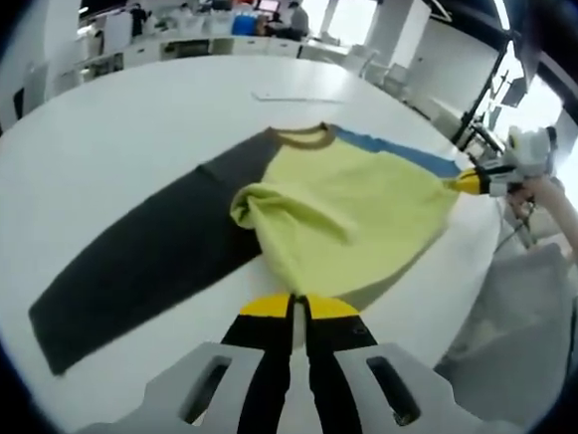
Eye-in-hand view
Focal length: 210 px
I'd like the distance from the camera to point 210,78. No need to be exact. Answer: 50 centimetres
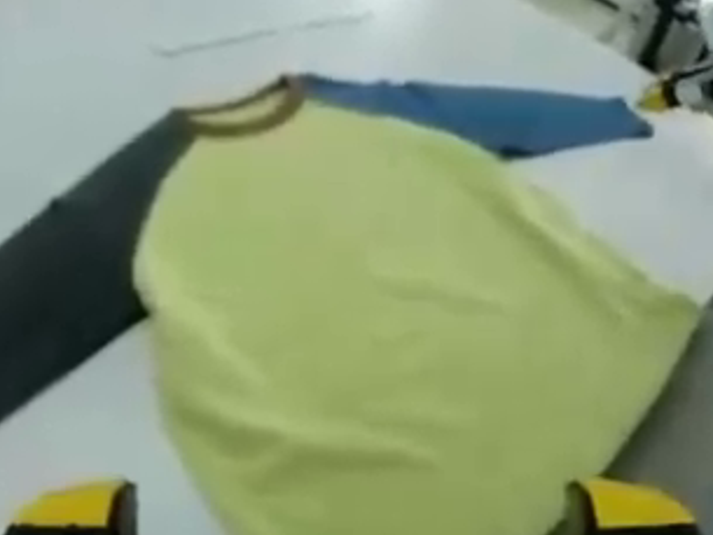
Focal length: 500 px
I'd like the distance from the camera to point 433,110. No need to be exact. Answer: 49 centimetres
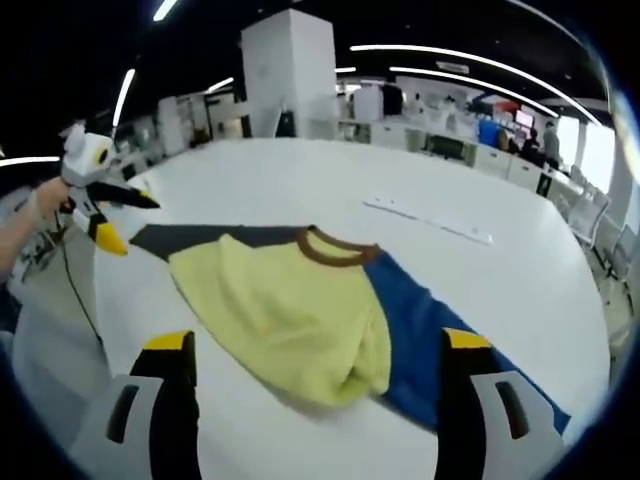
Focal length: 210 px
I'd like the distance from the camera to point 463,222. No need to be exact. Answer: 38 centimetres
